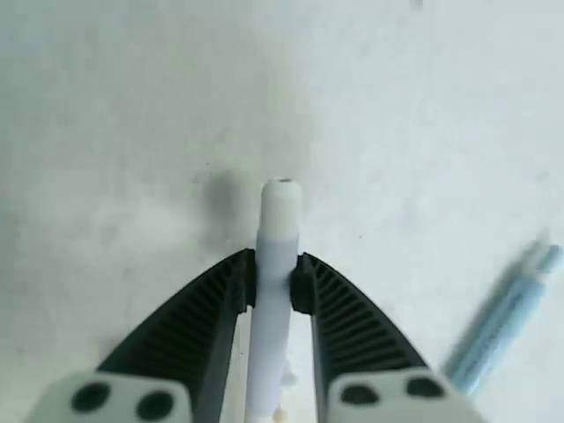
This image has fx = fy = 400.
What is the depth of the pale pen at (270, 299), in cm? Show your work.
Physical size ≈ 1.2 cm
Opposite edges: (255, 299), (290, 301)
Apparent size = √((290 - 255)² + (301 - 299)²) = 35 px
Distance = focal length × physical size / apparent size = 400 × 1.2 / 35 = 13.7 cm
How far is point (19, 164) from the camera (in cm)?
13.4
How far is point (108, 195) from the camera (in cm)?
13.9
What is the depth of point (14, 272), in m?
0.144
